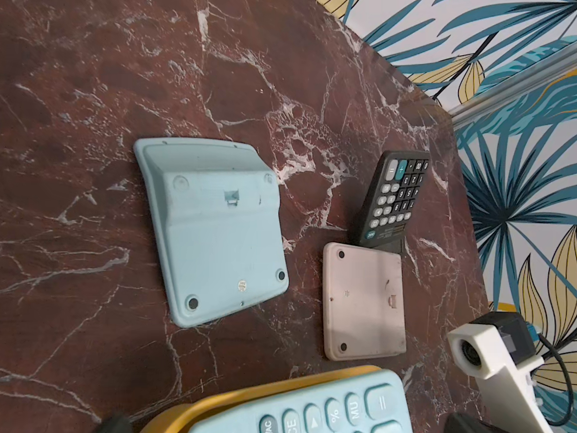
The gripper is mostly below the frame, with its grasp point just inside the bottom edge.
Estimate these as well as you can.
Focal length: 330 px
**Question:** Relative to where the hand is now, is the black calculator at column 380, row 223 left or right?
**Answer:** right

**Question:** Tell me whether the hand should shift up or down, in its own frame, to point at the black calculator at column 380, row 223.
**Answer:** down

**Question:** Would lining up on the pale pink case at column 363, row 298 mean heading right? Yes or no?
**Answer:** yes

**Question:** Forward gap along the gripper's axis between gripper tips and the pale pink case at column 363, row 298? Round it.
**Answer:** roughly 0.24 m

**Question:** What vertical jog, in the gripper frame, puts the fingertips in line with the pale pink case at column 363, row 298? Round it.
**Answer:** 0.14 m down

